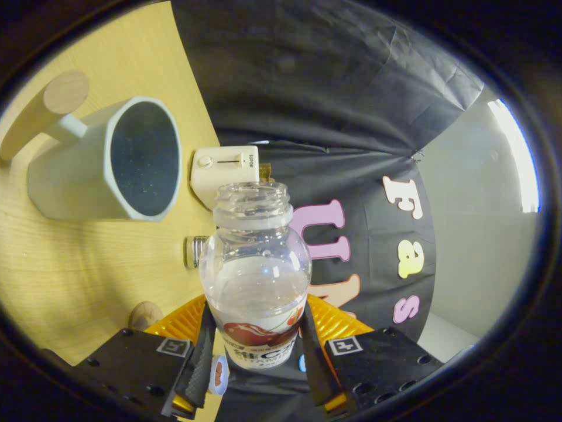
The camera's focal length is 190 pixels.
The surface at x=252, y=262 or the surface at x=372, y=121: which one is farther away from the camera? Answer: the surface at x=372, y=121
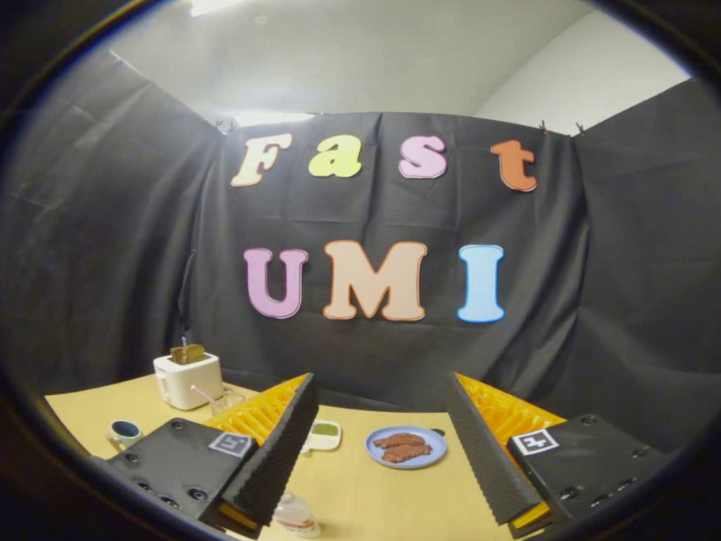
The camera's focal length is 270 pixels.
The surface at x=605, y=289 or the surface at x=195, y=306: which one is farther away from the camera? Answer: the surface at x=195, y=306
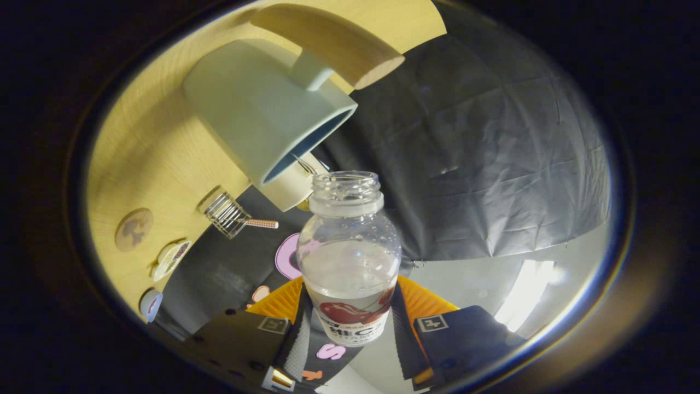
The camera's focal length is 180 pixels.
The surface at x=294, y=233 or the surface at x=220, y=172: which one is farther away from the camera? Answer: the surface at x=294, y=233
